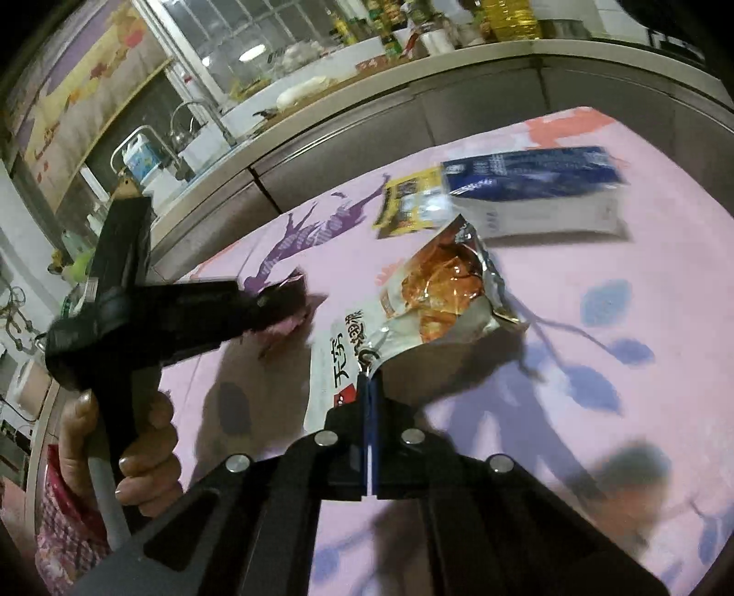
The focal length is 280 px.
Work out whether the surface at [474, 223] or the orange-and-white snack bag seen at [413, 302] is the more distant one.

The surface at [474, 223].

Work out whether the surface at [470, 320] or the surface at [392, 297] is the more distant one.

The surface at [392, 297].

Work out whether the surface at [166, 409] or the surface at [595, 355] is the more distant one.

The surface at [166, 409].

